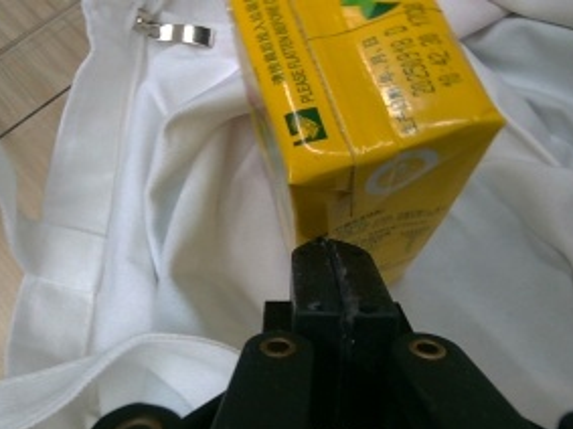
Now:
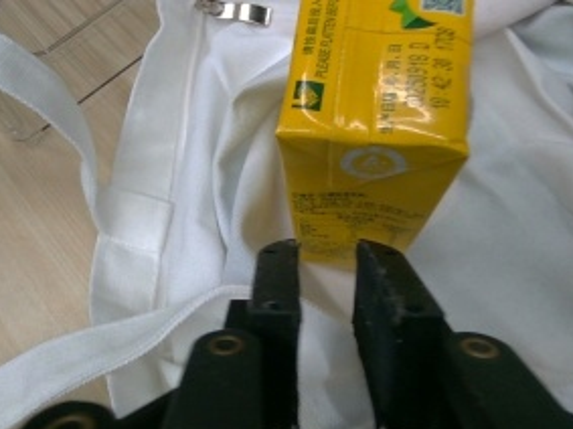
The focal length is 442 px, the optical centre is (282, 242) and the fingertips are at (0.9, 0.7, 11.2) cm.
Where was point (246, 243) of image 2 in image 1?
[175, 283]
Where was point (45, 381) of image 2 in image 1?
out of view
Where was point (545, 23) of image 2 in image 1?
[497, 36]
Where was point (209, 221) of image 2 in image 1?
[141, 258]
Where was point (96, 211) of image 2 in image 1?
[19, 250]
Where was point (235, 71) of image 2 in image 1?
[173, 95]
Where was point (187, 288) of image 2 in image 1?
[115, 333]
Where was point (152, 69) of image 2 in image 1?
[84, 96]
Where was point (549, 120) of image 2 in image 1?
[509, 137]
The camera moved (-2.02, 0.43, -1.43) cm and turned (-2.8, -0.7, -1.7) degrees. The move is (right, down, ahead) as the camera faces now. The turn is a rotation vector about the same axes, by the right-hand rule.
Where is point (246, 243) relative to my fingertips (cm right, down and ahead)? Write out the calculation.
Same point in image 1: (175, 283)
Lens distortion: small
Without the rotation = (175, 283) rotated by (2.8, 0.7, 1.7) degrees = (180, 258)
Parallax in x = 180 - 246 = -66 px
Pixels from centre = 180 - 282 = -102 px
Depth = (focal length * move right - pixels from centre * move ahead) / parallax = (442 * (-2.02) - (-102) * (-1.43)) / (-66) = (-892.84 - 145.86) / (-66) = -1038.7 / (-66) = 15.7 cm
Right of the camera = (x - centre x) * depth / focal length = (246 - 282) * 15.7 / 442 = -1.3 cm
Down from the camera = (y - centre y) * depth / focal length = (243 - 242) * 15.7 / 442 = 0.0 cm
Offset = (right, down, depth) - fingertips = (-1.3, 0.0, 15.7) - (0.9, 0.7, 11.2) = (-2.2, -0.7, 4.5) cm
Between the fingers? no
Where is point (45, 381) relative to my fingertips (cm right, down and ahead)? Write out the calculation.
Same point in image 1: out of view, so can't triangulate
Depth by eye ~ 14.4 cm
Right of the camera = (x - centre x) * depth / focal length = (45 - 282) * 14.4 / 442 = -7.7 cm
Down from the camera = (y - centre y) * depth / focal length = (381 - 242) * 14.4 / 442 = 4.5 cm
Offset = (right, down, depth) - fingertips = (-7.7, 4.5, 14.4) - (0.9, 0.7, 11.2) = (-8.6, 3.8, 3.2) cm
Between the fingers? no
